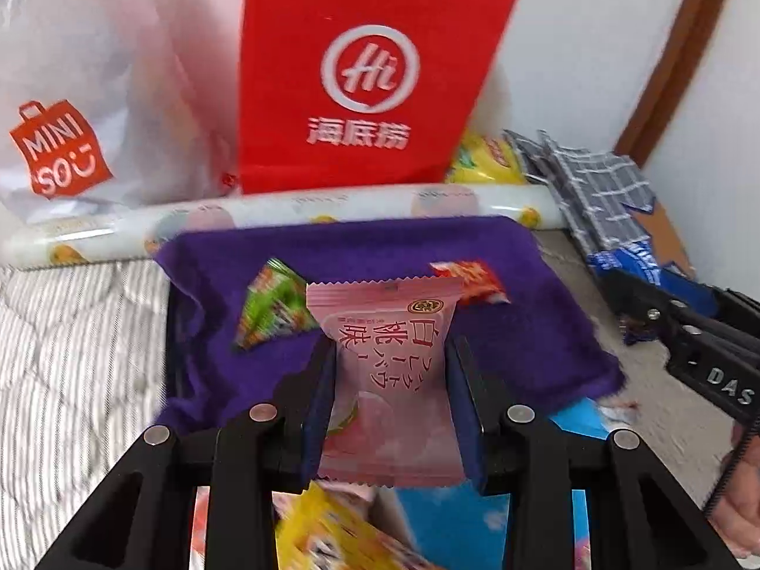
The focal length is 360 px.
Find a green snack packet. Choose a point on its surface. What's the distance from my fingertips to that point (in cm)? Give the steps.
Where the fingertips would meet: pixel (391, 348), depth ≈ 13.1 cm
Green snack packet: pixel (276, 300), depth ≈ 22.4 cm
Ahead = object depth - fingertip depth = 22.4 - 13.1 = 9.3 cm
Right of the fingertips ≈ -7.5 cm
Down from the fingertips ≈ -0.5 cm
Total distance = sqrt(ahead^2 + right^2 + down^2) = sqrt(9.3^2 + (-7.5)^2 + (-0.5)^2) = 12.0 cm
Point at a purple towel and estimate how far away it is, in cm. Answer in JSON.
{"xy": [538, 342], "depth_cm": 29.7}
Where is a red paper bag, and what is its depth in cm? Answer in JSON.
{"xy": [370, 44], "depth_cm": 26.3}
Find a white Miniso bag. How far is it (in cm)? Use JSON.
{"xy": [114, 91], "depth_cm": 18.1}
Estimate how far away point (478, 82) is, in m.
0.31
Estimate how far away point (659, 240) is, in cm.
44.6
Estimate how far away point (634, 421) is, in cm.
25.9
